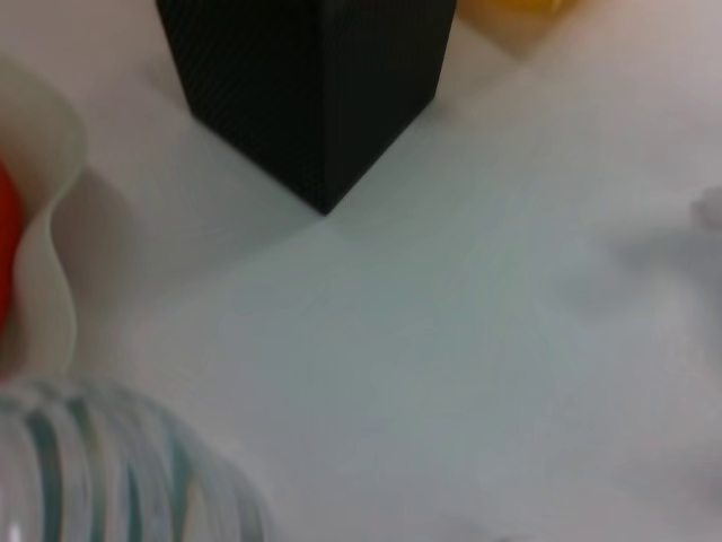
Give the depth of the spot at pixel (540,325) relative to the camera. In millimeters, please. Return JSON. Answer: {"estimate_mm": 253}
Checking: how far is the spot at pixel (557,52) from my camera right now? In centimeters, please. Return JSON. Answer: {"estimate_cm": 30.0}
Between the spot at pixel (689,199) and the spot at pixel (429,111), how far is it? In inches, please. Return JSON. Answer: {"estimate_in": 4.3}
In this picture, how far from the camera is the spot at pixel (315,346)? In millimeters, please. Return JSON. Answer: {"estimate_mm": 248}
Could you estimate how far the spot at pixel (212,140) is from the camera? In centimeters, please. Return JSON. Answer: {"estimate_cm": 27.8}
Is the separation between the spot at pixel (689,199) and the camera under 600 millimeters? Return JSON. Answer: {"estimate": true}
